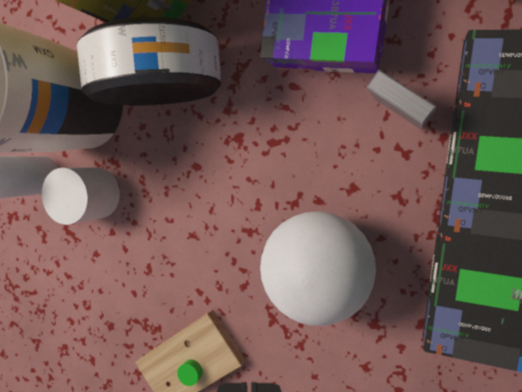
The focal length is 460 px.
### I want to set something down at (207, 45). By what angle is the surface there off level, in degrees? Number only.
81

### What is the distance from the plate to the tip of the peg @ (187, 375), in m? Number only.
0.008

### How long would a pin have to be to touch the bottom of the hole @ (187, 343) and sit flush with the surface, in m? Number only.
0.003

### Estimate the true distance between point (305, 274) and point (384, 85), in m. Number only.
0.104

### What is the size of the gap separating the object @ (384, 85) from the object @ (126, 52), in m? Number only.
0.088

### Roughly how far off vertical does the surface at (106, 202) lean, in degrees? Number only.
0

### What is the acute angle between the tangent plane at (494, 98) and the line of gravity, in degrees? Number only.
90

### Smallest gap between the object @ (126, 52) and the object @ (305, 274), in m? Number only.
0.092

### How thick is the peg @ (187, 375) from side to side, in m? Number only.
0.017

